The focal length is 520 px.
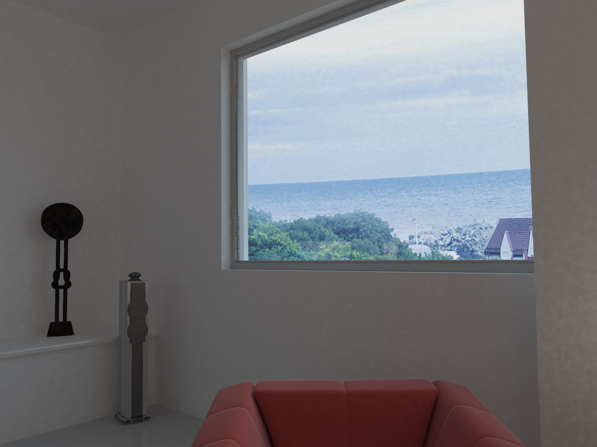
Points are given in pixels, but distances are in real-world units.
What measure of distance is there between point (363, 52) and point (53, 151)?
2916 mm

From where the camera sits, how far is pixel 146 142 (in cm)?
484

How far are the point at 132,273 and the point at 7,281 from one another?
42.2 inches

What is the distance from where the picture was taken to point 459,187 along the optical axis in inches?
117

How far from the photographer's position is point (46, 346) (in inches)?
152

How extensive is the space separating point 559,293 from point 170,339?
3225 mm

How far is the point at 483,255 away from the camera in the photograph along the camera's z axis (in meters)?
2.87

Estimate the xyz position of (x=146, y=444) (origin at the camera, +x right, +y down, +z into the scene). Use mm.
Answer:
(-1063, 1542, 3604)

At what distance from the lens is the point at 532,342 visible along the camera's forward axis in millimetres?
2561

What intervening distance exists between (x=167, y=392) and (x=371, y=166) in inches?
106

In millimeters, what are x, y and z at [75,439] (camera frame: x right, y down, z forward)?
(-1606, 1556, 3724)

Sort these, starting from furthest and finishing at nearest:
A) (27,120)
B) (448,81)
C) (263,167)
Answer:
(27,120) → (263,167) → (448,81)

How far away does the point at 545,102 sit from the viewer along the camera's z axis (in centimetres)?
238

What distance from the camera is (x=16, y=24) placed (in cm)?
443

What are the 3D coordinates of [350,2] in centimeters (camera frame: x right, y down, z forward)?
(35, -149, 347)

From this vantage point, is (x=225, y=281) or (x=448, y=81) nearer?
(x=448, y=81)

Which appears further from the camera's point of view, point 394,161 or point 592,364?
point 394,161

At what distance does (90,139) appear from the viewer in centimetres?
489

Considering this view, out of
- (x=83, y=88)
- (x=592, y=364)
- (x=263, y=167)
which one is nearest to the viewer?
(x=592, y=364)

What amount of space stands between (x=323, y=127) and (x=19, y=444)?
10.1 feet

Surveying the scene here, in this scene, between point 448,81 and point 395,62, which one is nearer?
point 448,81

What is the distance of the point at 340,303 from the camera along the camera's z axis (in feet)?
10.9

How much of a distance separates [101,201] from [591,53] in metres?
4.19
